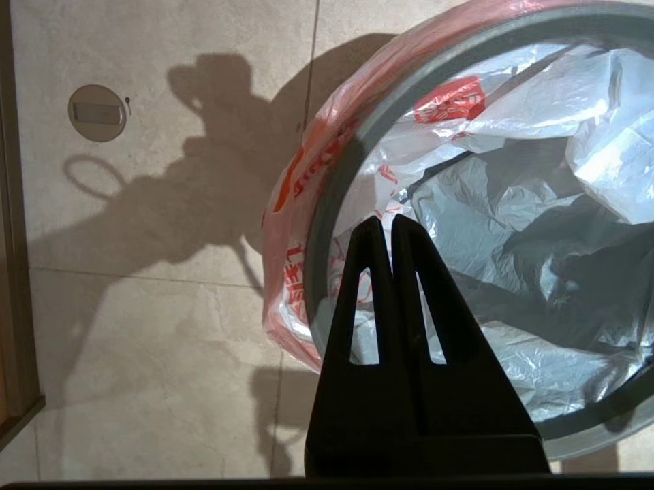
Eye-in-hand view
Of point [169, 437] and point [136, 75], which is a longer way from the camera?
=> point [169, 437]
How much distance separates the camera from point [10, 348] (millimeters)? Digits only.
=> 521
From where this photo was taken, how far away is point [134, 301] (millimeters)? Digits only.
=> 550
